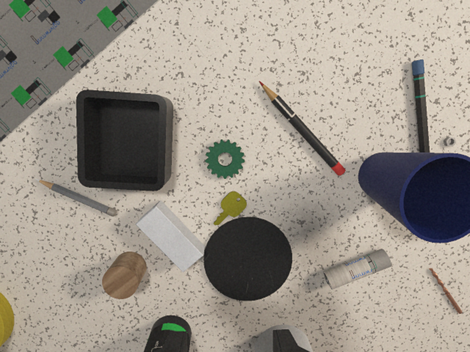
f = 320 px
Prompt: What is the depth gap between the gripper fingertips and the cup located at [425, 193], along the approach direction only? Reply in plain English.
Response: Something like 16.2 cm.

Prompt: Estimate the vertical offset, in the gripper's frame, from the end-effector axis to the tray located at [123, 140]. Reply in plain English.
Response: Jog 8.5 cm up.

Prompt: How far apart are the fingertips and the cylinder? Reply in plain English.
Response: 20.4 cm in a straight line.

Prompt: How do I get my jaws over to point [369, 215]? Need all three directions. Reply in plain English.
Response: I'd say 15.6 cm right, 0.1 cm up and 20.5 cm forward.

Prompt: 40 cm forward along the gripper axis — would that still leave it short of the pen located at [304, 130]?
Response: No.

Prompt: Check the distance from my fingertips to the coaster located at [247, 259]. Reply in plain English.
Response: Approximately 20.7 cm.

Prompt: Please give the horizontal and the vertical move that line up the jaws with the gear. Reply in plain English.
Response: Jog 0.7 cm left and 5.6 cm up.

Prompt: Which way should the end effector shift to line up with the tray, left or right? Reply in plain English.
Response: Should be left.

